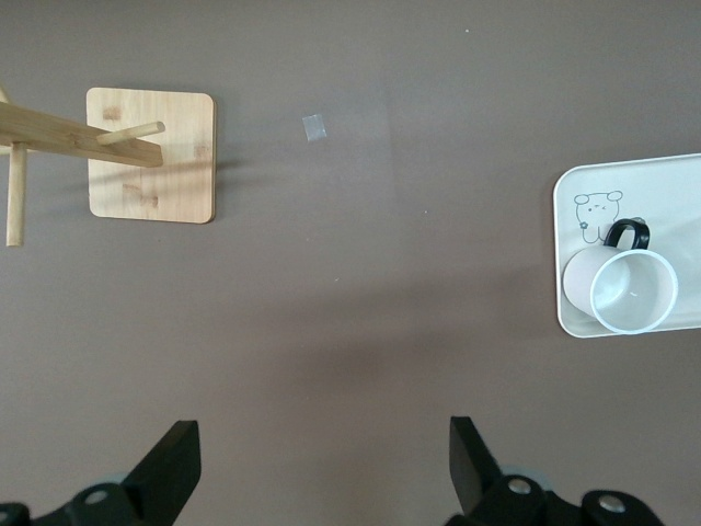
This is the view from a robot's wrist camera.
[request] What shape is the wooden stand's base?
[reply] A square with rounded corners
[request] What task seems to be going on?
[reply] The robot seems to be about to move the mug, perhaps to hang it on the wooden rack.
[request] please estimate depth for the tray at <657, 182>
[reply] roughly 522 millimeters
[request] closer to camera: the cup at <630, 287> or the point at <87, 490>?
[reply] the point at <87, 490>
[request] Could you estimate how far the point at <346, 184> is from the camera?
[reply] roughly 537 millimeters
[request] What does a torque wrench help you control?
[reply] It helps you control how tightly a bolt or nut is turned.
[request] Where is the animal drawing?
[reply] The animal drawing is on the white tray.
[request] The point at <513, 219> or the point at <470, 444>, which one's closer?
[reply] the point at <470, 444>
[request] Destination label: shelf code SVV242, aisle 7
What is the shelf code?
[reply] The shelf code is SVV242.
